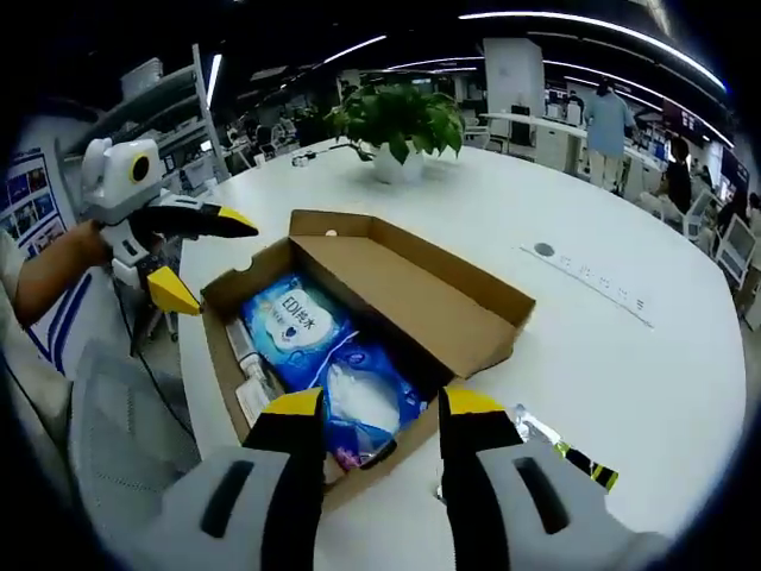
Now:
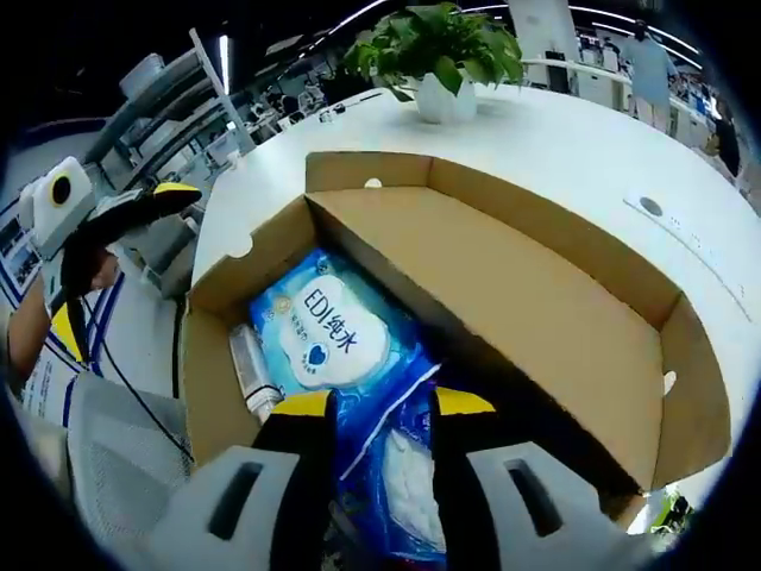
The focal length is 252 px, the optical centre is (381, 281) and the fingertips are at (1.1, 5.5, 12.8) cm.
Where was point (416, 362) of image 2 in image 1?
[346, 331]
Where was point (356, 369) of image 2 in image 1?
[314, 338]
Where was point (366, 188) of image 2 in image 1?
[327, 236]
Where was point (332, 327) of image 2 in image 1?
[300, 317]
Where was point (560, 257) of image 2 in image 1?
[450, 286]
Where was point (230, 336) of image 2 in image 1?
[226, 323]
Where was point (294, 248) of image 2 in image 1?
[275, 270]
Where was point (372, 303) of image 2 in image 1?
[325, 304]
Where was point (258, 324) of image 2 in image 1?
[248, 317]
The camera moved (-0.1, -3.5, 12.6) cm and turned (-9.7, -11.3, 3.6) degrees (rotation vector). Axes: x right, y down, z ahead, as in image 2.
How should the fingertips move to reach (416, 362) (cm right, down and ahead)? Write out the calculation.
Same point in image 1: (346, 331)
Lens distortion: small
Corrected for the turn = (346, 331) rotated by (9.7, 11.3, -3.6) degrees = (398, 288)
Disparity in y = 288 - 362 = -74 px
Pixels from centre = 288 - 281 = 7 px
Depth = (focal length × move down - pixels from centre × move ahead) / disparity = (252 × (-3.5) - 7 × 12.6) / (-74) = (-882 - 88.2) / (-74) = -970.2 / (-74) = 13.1 cm
Right of the camera ≈ 1.9 cm
Down from the camera ≈ 4.4 cm
From the fingertips = (right, down, depth) - fingertips = (1.9, 4.4, 13.1) - (1.1, 5.5, 12.8) = (0.8, -1.1, 0.3) cm
Between the fingers? maybe
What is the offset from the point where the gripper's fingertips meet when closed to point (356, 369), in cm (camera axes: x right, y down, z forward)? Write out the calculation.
Same point in image 1: (314, 338)
Lens distortion: small
Corrected for the turn = (314, 338) rotated by (9.7, 11.3, -3.6) degrees = (368, 296)
Disparity in y = 296 - 369 = -73 px
Pixels from centre = 296 - 281 = 15 px
Depth = (focal length × move down - pixels from centre × move ahead) / disparity = (252 × (-3.5) - 15 × 12.6) / (-73) = (-882 - 189) / (-73) = -1071 / (-73) = 14.7 cm
Right of the camera ≈ -1.6 cm
Down from the camera ≈ 5.4 cm
From the fingertips = (right, down, depth) - fingertips = (-1.6, 5.4, 14.7) - (1.1, 5.5, 12.8) = (-2.7, -0.1, 1.9) cm
Between the fingers? no
